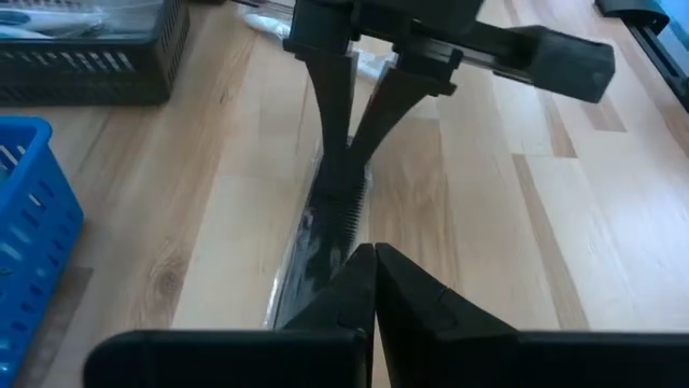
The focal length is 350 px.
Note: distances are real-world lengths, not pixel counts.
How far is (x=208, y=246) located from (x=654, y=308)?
230 millimetres

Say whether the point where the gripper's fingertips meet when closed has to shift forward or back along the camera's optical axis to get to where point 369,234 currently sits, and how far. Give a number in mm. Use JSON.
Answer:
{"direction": "forward", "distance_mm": 79}

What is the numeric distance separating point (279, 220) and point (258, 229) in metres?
0.012

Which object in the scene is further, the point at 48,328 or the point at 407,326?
the point at 48,328

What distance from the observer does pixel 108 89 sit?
0.214 metres

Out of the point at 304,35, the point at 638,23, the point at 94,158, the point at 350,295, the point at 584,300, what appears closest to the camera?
the point at 350,295

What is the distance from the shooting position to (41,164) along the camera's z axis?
14.0cm

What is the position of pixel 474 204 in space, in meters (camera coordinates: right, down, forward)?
(0.074, 0.004, 0.203)

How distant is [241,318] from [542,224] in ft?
0.556

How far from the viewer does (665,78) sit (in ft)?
0.902

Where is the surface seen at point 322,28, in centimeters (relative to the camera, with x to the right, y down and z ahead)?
(-1.0, -6.9, 14.3)

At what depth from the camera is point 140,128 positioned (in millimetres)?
219

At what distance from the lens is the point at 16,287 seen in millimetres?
134

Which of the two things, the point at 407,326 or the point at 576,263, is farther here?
the point at 576,263

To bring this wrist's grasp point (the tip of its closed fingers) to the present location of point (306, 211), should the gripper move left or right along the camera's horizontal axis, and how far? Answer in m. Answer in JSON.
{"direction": "left", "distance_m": 0.032}

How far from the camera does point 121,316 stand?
159mm

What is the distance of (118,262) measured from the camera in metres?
0.173

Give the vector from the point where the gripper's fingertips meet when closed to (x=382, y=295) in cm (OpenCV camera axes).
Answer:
(-0.1, 0.6, -2.2)

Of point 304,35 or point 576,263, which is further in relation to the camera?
point 576,263

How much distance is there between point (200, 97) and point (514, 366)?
0.814ft

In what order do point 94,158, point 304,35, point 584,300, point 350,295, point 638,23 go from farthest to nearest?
point 638,23, point 94,158, point 584,300, point 304,35, point 350,295

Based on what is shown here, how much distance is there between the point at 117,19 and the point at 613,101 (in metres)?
0.353

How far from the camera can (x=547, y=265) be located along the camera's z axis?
0.185 m

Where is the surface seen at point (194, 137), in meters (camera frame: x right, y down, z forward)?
(-0.096, -0.038, 0.218)

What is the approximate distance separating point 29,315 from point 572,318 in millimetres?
244

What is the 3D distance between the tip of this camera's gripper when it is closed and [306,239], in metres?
0.080

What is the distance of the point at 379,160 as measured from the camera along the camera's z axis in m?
0.216
